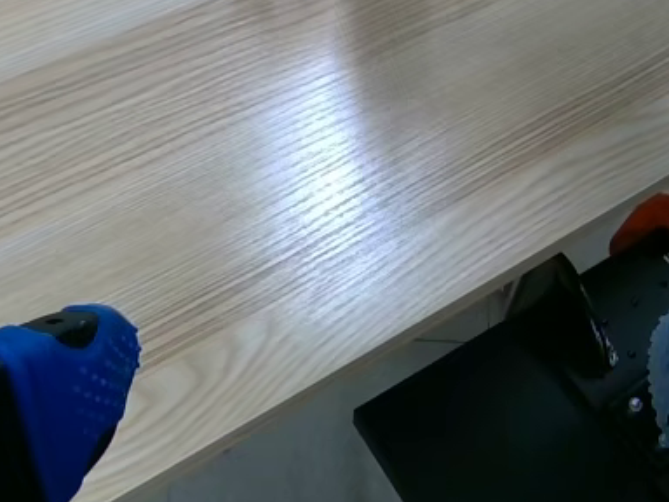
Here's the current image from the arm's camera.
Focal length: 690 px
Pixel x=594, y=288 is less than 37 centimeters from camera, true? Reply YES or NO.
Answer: NO
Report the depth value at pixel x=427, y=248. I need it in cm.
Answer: 28.1 centimeters
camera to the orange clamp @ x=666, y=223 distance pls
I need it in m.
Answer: 0.549 meters
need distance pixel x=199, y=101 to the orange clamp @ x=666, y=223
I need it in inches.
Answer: 15.9 inches
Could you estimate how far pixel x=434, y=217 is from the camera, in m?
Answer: 0.288 meters
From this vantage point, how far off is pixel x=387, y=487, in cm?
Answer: 99.1 centimeters
